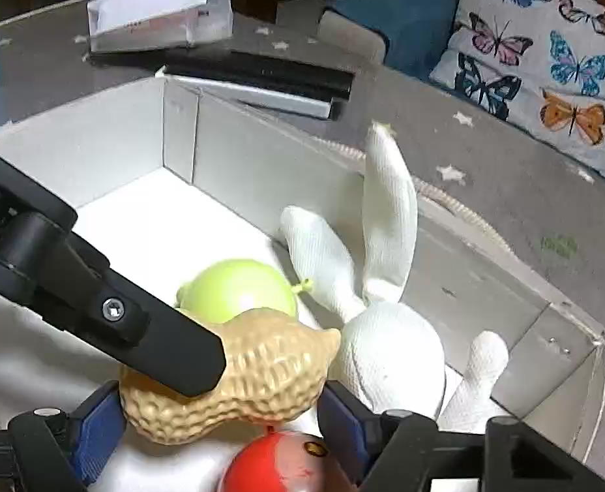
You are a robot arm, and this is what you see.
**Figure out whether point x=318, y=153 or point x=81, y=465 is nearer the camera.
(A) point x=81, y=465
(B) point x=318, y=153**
A

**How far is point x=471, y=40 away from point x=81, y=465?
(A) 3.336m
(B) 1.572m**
B

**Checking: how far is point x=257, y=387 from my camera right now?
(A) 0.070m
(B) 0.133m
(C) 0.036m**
B

